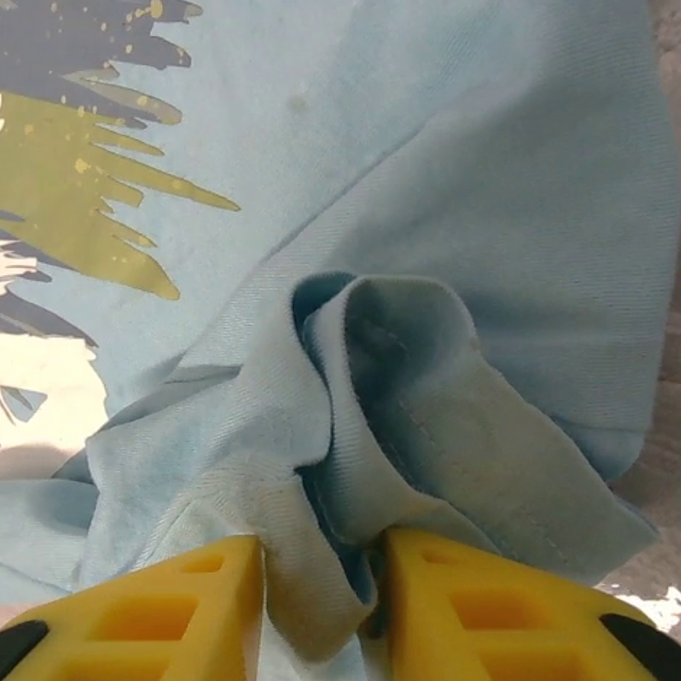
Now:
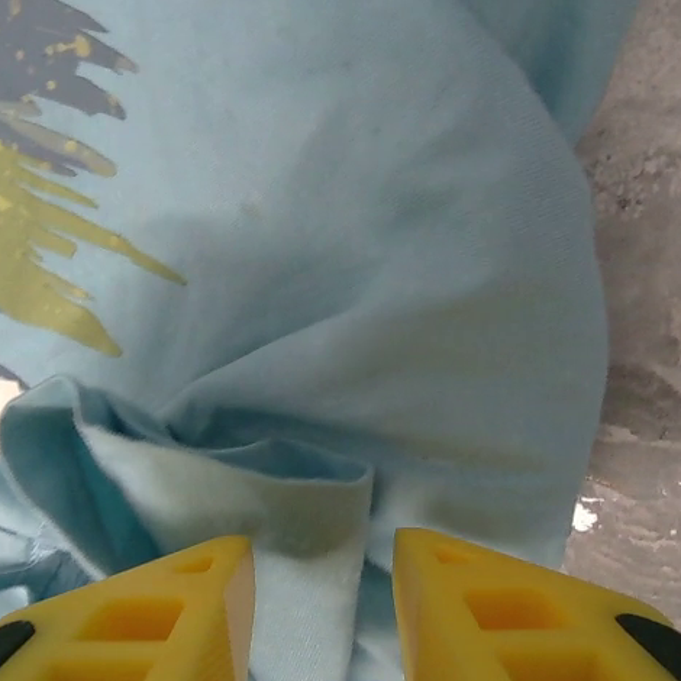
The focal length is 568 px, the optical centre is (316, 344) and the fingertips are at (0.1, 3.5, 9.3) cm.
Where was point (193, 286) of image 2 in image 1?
[245, 210]
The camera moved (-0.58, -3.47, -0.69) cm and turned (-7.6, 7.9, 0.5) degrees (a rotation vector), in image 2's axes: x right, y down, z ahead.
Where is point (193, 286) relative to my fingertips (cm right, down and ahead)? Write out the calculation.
Match in image 1: (245, 210)
Lens distortion: small
With the camera's turn undone = (245, 210) rotated by (7.6, -7.9, -0.5) degrees = (157, 123)
Disparity in y = 123 - 286 = -163 px
Pixels from centre = 123 - 344 = -221 px
Depth = (focal length * move down - pixels from centre * move ahead) / disparity = (568 * (-3.47) - (-221) * (-0.69)) / (-163) = (-1970.96 - 152.49) / (-163) = -2123.45 / (-163) = 13.0 cm
Right of the camera = (x - centre x) * depth / focal length = (193 - 316) * 13.0 / 568 = -2.8 cm
Down from the camera = (y - centre y) * depth / focal length = (286 - 344) * 13.0 / 568 = -1.3 cm
From the fingertips = (right, down, depth) - fingertips = (-2.8, -1.3, 13.0) - (0.1, 3.5, 9.3) = (-2.9, -4.8, 3.7) cm
Would closing now pinch that exact spot? no
